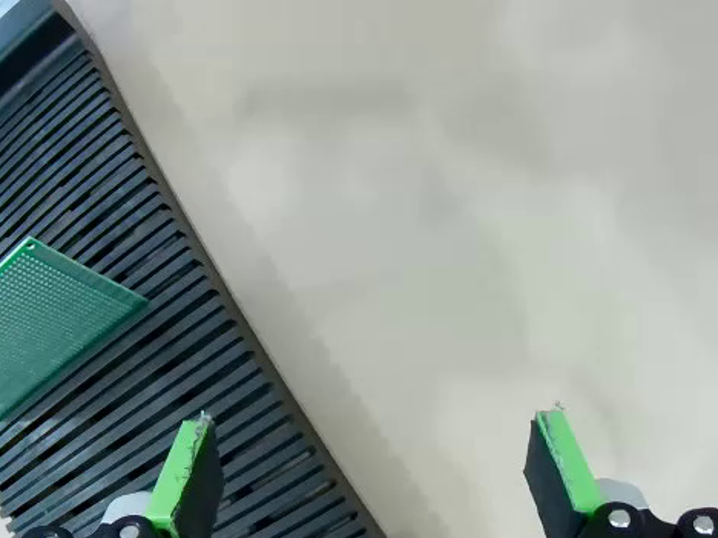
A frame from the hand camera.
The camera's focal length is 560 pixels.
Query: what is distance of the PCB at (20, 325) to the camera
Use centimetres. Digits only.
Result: 20.2
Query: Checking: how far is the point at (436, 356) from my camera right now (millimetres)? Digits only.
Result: 243
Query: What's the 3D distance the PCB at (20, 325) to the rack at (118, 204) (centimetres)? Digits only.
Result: 7.7
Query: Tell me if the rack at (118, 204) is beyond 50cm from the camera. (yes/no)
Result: no
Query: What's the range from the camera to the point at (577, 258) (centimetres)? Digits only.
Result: 24.1
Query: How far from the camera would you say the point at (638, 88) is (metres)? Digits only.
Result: 0.249
